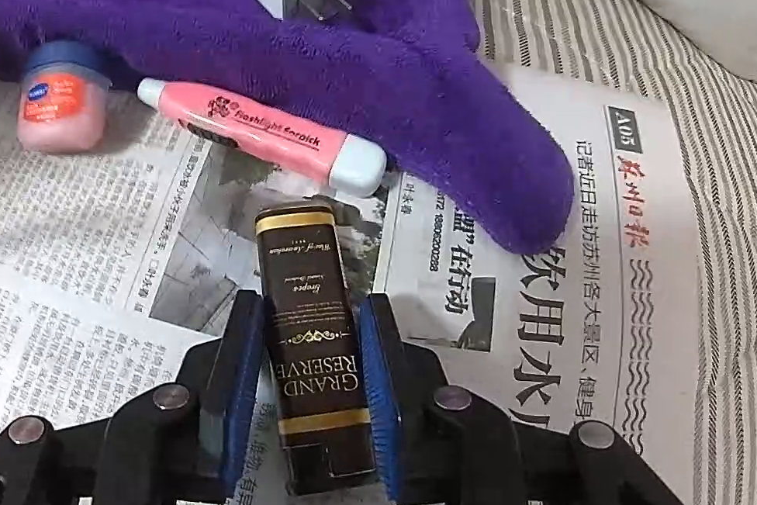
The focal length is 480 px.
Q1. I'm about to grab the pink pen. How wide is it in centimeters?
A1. 1.6

